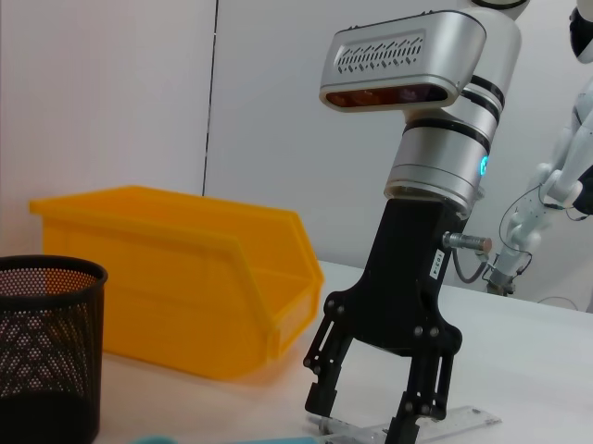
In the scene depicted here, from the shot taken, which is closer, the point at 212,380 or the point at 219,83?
the point at 212,380

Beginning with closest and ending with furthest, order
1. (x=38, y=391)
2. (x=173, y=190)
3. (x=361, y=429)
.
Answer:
1. (x=38, y=391)
2. (x=361, y=429)
3. (x=173, y=190)

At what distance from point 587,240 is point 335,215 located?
5.148 feet

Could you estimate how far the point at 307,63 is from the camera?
0.826m

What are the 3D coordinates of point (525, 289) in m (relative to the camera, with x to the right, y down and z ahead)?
(0.883, 0.247, 2.137)

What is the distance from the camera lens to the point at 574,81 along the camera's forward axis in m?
2.006

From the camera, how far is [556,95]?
2.026 metres

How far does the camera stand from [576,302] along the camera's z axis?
209.9cm

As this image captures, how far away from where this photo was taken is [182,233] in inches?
16.28

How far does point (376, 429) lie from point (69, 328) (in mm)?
204

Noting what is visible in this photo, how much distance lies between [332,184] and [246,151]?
146 millimetres

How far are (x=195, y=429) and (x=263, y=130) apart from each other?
0.563 meters

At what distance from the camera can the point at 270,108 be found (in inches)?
33.60

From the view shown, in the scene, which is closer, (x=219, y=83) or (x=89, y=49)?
(x=89, y=49)

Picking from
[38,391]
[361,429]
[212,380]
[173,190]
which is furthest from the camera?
[173,190]

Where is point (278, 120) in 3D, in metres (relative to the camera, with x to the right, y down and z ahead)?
(-0.018, -0.157, 0.853)

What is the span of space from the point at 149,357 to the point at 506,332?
14.94 inches

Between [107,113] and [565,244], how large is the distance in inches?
73.90

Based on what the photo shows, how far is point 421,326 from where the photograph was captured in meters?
0.302

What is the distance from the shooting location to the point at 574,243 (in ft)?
6.773

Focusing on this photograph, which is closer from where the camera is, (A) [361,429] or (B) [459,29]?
(B) [459,29]

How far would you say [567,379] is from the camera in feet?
1.670

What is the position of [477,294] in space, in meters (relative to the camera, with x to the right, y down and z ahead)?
(0.243, 0.092, 0.738)
